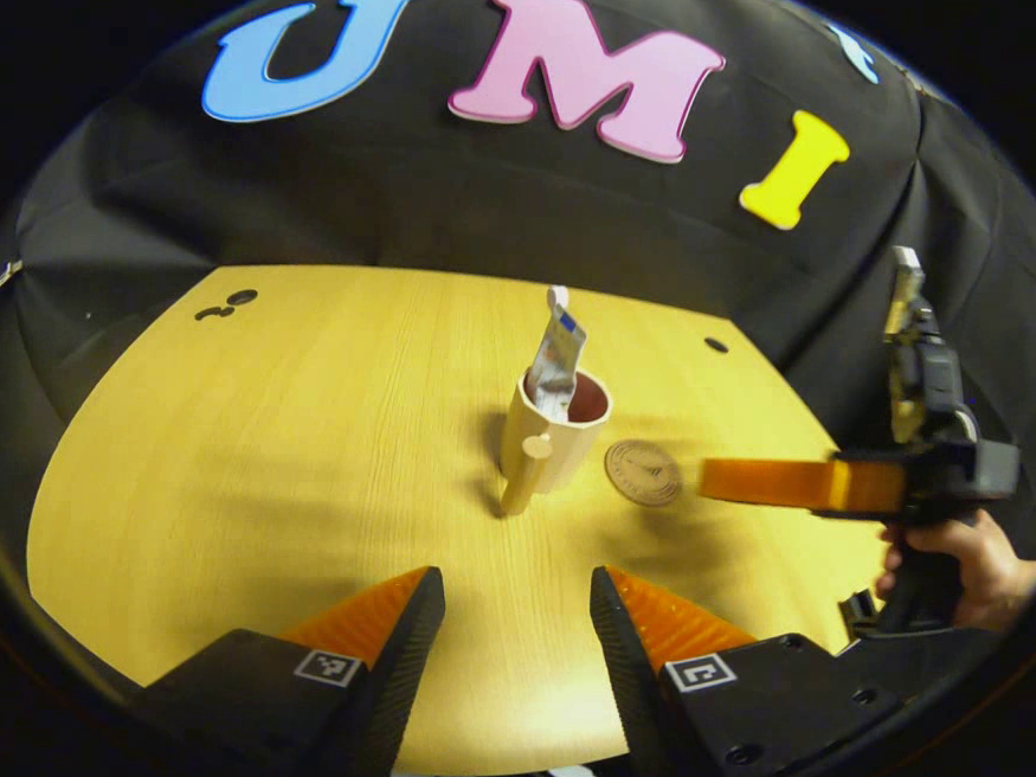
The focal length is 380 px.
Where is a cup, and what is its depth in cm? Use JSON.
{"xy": [576, 434], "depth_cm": 27.9}
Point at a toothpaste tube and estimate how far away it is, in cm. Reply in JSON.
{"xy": [554, 368], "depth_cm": 28.0}
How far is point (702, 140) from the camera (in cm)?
39.2
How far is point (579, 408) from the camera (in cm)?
33.6
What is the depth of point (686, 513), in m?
0.343
